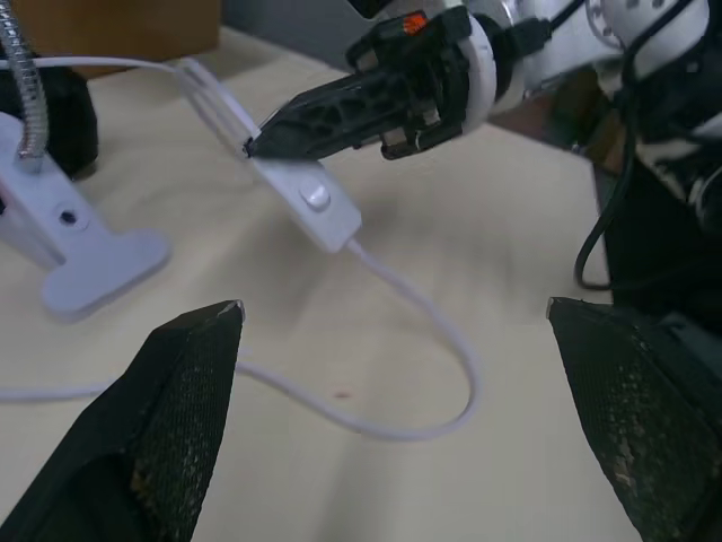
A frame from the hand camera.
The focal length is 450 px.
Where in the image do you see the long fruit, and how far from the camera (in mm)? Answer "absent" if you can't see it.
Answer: absent
